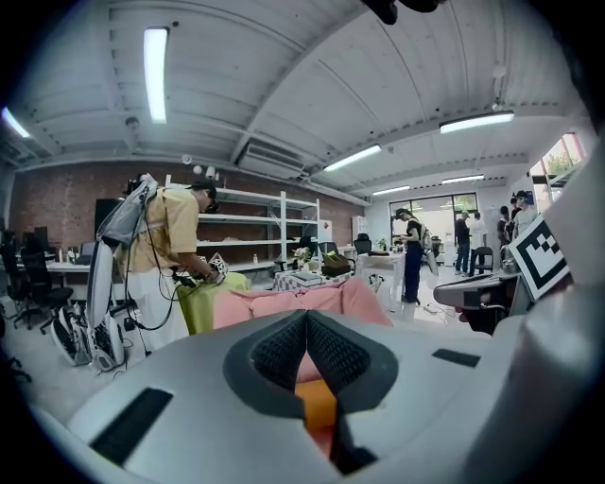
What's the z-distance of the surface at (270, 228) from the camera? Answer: 3.08 m
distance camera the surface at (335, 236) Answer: 4.81 m
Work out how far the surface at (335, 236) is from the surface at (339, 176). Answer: 1.97 m
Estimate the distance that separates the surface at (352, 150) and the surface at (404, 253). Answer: 2.19 m
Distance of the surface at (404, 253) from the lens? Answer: 1.92 m
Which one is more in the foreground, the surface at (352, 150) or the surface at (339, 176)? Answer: The surface at (352, 150)
